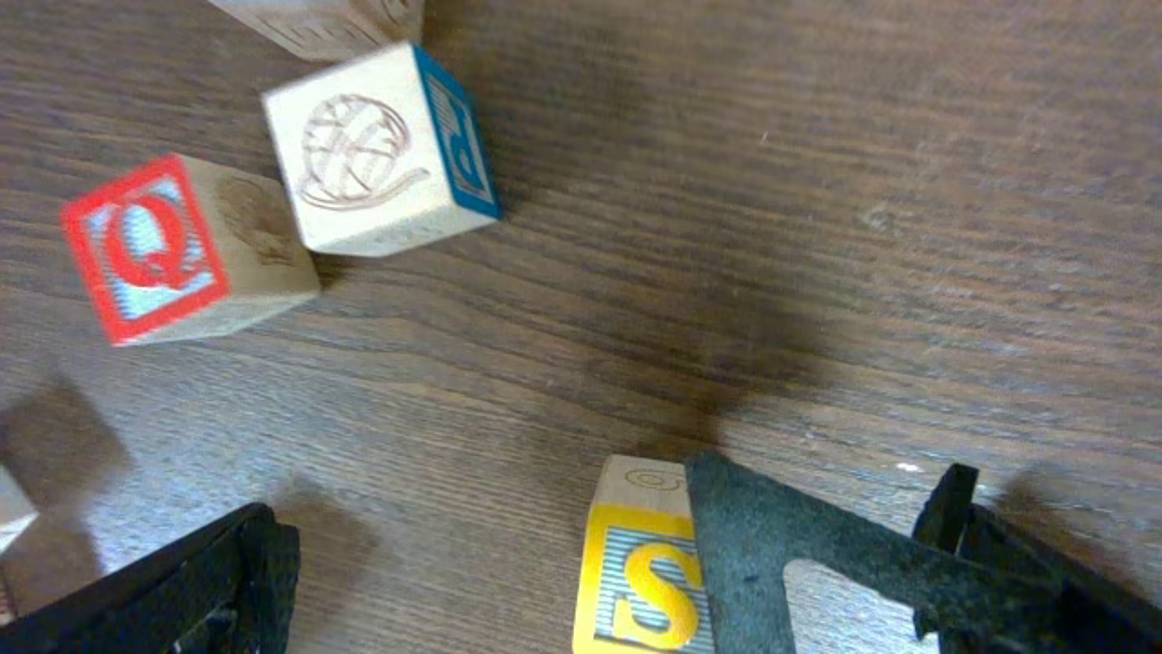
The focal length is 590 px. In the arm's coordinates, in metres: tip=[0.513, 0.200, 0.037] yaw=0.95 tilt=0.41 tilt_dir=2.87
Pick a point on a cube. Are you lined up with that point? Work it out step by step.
Cube: pixel (373, 124)
Spot straight below the gripper: (584, 516)
Error right in the image: about -0.039 m
Error up in the image: about 0.070 m
Image right, in the arm's axes = (cos(yaw), sin(yaw)) = (cos(0.95), sin(0.95)) = (0.582, 0.813)
Image up, in the arm's axes = (-sin(yaw), cos(yaw)) = (-0.813, 0.582)
Move = error right * image right + error up * image up = -0.039 * (0.582, 0.813) + 0.070 * (-0.813, 0.582) = (-0.080, 0.009) m
Target = tip + move = (0.513, 0.200) + (-0.080, 0.009) = (0.433, 0.209) m
Distance to move = sqrt((-0.080)^2 + 0.009^2) = 0.081 m
Lined up (within 0.02 m)? 0.081 >= 0.02, so no
